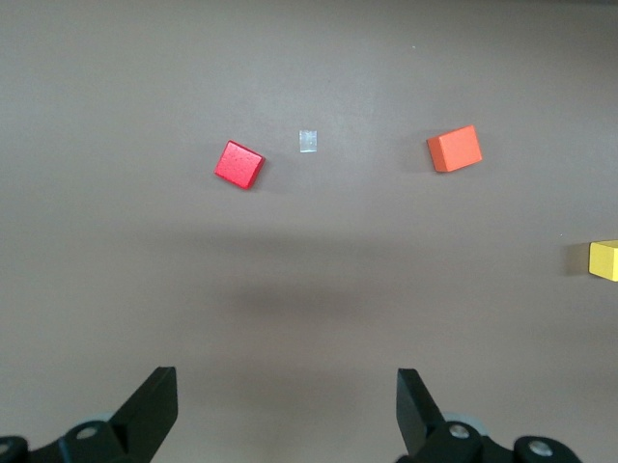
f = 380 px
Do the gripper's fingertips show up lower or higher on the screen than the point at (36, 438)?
higher

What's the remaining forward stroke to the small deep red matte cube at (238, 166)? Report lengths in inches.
13.5 inches

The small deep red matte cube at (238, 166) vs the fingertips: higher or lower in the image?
higher

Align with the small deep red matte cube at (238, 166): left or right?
left

